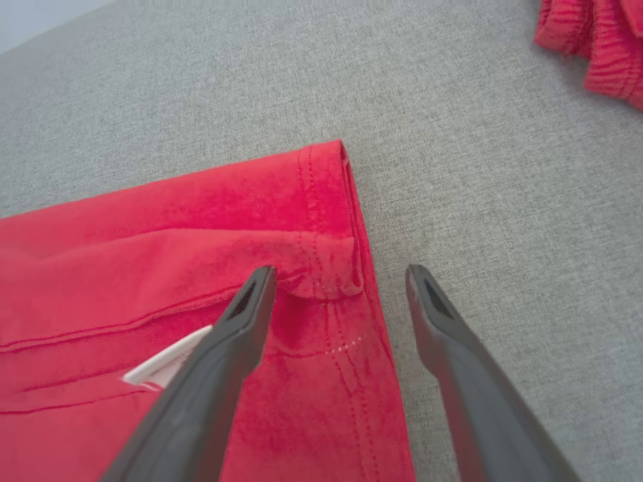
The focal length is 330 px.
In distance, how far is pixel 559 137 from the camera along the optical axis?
12.6 centimetres

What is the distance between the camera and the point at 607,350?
103mm

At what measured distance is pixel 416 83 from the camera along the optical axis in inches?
6.02

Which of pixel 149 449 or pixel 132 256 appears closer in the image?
pixel 149 449

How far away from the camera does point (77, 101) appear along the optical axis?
0.219 m

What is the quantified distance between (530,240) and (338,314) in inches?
3.04

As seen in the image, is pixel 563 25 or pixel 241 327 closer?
pixel 241 327

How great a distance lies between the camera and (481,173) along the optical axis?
0.424 feet

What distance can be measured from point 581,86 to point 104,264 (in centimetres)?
21.6

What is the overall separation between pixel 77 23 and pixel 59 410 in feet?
1.043

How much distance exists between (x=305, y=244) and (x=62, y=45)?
301 mm

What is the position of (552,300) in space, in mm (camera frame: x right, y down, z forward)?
(82, 22, 110)

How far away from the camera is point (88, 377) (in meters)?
0.138

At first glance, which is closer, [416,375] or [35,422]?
[416,375]

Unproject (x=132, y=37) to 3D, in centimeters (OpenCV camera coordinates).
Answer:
(-13.4, -14.6, 24.1)

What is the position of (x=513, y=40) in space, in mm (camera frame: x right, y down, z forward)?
(93, -98, 150)

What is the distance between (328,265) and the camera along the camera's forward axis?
0.116m

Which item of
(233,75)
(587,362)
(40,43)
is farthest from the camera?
(40,43)

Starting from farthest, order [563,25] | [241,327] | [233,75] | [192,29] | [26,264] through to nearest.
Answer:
[192,29] → [233,75] → [26,264] → [563,25] → [241,327]

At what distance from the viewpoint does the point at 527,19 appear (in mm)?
153

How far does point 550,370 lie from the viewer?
0.106 m

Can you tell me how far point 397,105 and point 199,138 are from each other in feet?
0.331

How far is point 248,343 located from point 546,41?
17.2 centimetres
